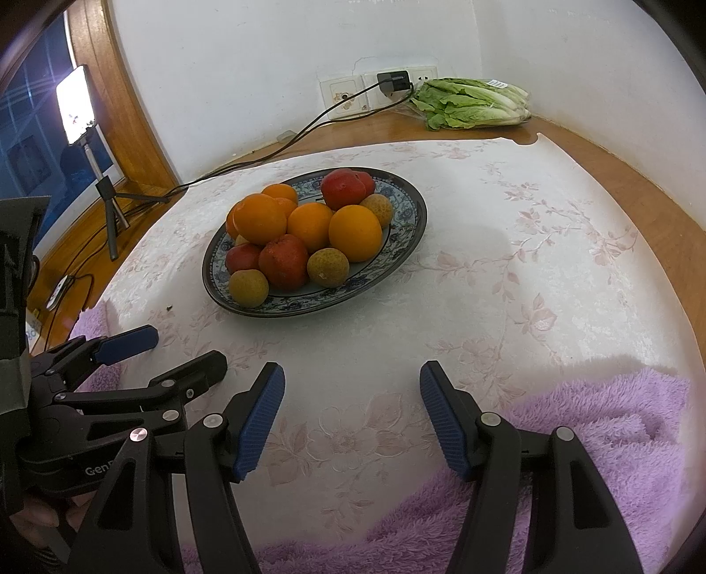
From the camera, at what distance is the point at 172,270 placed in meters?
0.233

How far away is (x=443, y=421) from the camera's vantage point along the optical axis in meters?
0.086

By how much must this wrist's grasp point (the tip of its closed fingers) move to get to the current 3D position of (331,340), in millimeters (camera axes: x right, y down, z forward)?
(-14, -13, 19)

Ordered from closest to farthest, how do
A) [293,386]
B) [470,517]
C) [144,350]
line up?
[470,517], [293,386], [144,350]

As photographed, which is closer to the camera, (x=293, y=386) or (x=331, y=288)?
(x=293, y=386)

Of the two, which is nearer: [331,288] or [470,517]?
[470,517]

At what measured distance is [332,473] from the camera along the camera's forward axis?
10.3cm

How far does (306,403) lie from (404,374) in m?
0.050

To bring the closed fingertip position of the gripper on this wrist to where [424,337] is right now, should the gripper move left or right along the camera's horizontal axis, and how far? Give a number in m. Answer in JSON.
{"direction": "right", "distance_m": 0.036}

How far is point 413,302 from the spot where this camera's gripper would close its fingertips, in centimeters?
5.2

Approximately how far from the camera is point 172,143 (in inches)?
14.83

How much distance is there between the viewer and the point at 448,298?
15.0 centimetres

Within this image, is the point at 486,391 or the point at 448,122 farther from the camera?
the point at 448,122

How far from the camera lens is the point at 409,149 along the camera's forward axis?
29.4 cm

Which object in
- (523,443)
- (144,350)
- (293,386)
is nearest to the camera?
(523,443)

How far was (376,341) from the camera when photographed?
0.468 feet

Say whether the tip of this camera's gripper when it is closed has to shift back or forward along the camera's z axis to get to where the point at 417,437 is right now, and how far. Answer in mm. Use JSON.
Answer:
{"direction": "back", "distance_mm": 23}

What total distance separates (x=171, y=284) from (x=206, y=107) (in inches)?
15.19

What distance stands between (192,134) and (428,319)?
1.757 ft

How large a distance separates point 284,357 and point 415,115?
421 mm

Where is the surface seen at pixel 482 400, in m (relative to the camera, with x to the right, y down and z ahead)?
(0.059, 0.048, 0.110)

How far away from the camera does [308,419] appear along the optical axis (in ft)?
0.399

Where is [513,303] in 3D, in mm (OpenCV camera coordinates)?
(92, 4, 138)

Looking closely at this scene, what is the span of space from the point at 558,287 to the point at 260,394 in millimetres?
175

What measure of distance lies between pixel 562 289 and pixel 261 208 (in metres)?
0.197

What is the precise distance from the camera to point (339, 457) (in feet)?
0.352

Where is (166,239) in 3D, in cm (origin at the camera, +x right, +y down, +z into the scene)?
(-24.4, -7.5, 28.8)
